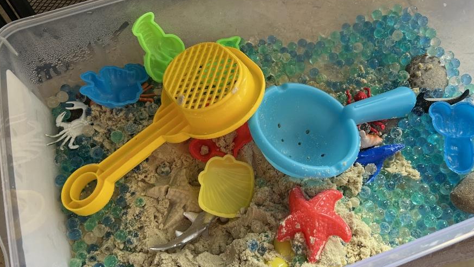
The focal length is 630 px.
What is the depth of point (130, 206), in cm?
58.9
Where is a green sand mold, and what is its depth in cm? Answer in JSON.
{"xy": [156, 45], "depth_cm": 62.8}
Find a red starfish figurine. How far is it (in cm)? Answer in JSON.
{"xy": [313, 220], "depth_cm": 54.5}
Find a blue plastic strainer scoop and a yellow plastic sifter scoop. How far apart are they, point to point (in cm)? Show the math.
Blue plastic strainer scoop: pixel (317, 127), depth ≈ 61.4 cm
Yellow plastic sifter scoop: pixel (180, 116), depth ≈ 58.9 cm
Difference in the image plane ≈ 12.9 cm
Depth difference = 61.4 − 58.9 = 2.5 cm
Distance = √(difference in the image plane² + depth difference²) = √(12.9² + 2.5²) = 13.1 cm
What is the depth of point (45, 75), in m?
0.626
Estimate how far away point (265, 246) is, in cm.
55.1
